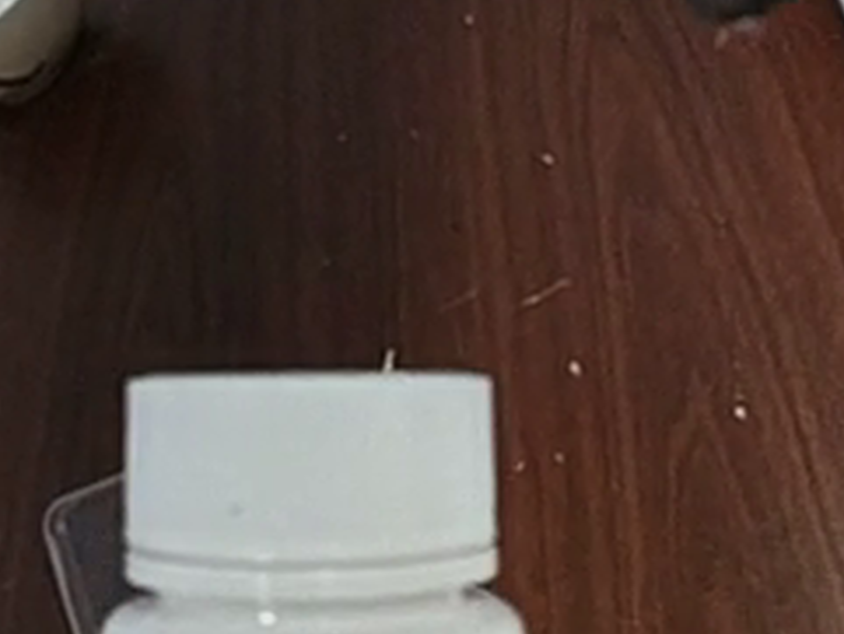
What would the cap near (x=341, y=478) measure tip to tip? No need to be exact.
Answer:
Best guess, 3 centimeters.
